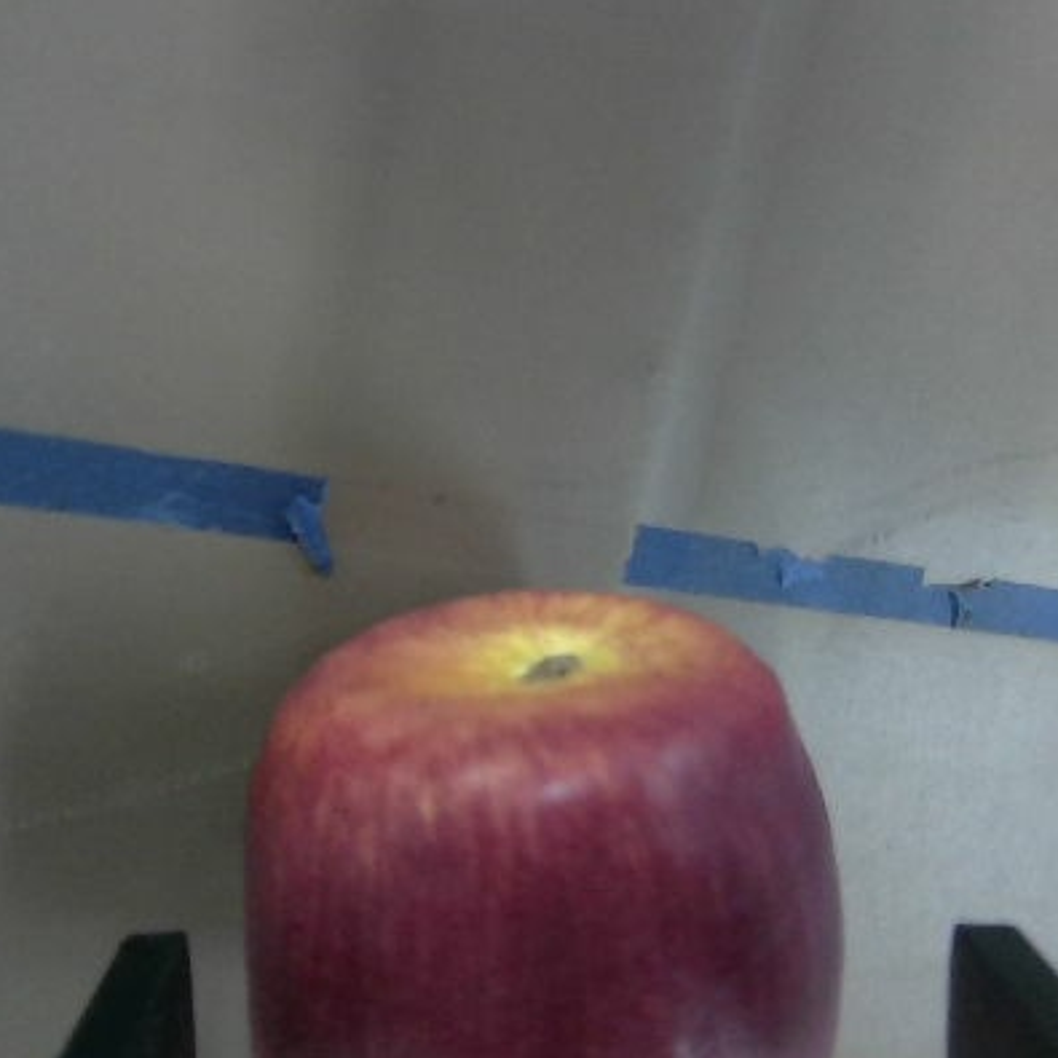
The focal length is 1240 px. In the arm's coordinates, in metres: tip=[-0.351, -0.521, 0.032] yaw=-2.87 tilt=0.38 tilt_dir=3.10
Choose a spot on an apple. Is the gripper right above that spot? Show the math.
Apple: pixel (545, 914)
Going straight down, the gripper lands at: (561, 956)
Offset right in the picture: about -0.012 m
Offset up in the picture: about 0.021 m
Picture right, in the arm's axes = (cos(yaw), sin(yaw)) = (cos(-2.87), sin(-2.87)) = (-0.963, -0.268)
Picture up, in the arm's axes = (-sin(yaw), cos(yaw)) = (0.268, -0.963)
Move = offset right * picture right + offset up * picture up = -0.012 * (-0.963, -0.268) + 0.021 * (0.268, -0.963) = (0.017, -0.017) m
Target = tip + move = (-0.351, -0.521) + (0.017, -0.017) = (-0.334, -0.538) m
Length of the move = sqrt(0.017^2 + (-0.017)^2) = 0.024 m
Lined up (within 0.02 m)? 0.024 >= 0.02, so no
